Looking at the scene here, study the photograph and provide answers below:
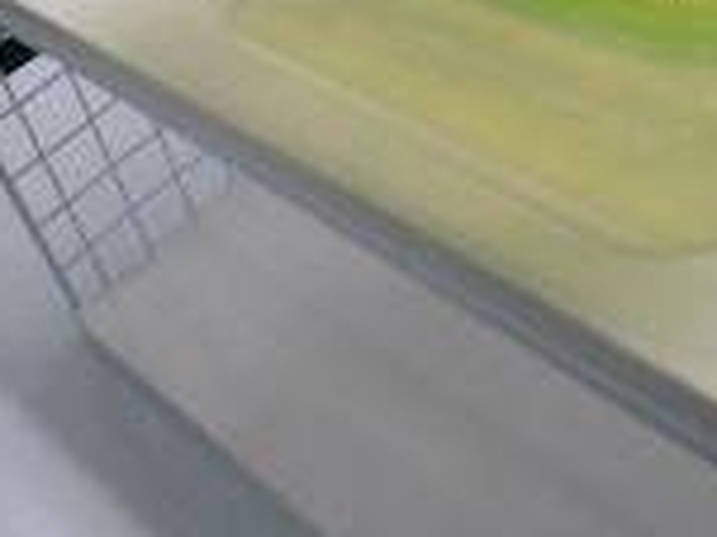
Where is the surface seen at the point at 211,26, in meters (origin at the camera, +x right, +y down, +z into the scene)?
(-0.032, -0.052, 0.220)

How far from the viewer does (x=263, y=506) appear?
372 millimetres

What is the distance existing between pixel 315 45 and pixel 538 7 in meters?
0.086

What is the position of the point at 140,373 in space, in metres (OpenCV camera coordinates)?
(-0.086, 0.041, 0.403)

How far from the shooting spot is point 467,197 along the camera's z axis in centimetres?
17.1

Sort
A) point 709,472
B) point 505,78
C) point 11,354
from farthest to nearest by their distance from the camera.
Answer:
point 11,354 → point 709,472 → point 505,78

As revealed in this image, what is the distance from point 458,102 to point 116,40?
0.269 ft

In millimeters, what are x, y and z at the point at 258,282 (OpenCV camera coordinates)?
(-41, 6, 422)

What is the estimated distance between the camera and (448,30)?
0.180 m

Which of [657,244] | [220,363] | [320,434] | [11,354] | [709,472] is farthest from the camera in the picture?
[11,354]

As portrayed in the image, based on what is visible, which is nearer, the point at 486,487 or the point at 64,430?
the point at 486,487

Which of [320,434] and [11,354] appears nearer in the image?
[320,434]

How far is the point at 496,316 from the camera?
16.7 cm

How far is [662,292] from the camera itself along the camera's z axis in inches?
5.95

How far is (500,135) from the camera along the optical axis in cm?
17.9

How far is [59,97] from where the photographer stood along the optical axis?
0.558 meters

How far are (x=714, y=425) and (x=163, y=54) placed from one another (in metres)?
0.133

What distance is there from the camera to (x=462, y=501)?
34.2 cm

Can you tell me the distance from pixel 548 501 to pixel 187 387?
0.140 m

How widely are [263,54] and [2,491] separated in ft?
0.840

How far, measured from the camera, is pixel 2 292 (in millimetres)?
469

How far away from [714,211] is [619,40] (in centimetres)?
5.2

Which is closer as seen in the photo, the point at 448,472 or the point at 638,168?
the point at 638,168
